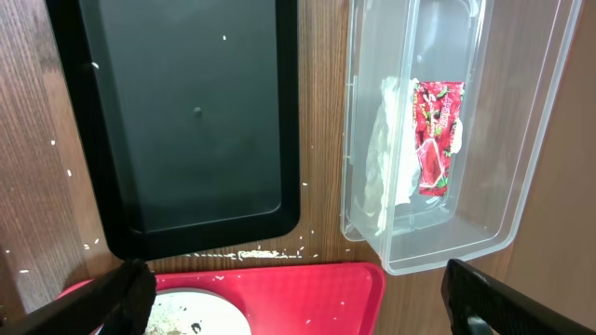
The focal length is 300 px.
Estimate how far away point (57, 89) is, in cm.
25.7
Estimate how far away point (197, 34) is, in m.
0.277
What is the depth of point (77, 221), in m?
0.294
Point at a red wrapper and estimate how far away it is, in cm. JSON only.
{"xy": [438, 94], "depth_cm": 33.5}
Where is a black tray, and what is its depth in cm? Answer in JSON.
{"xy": [182, 88], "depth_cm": 28.7}
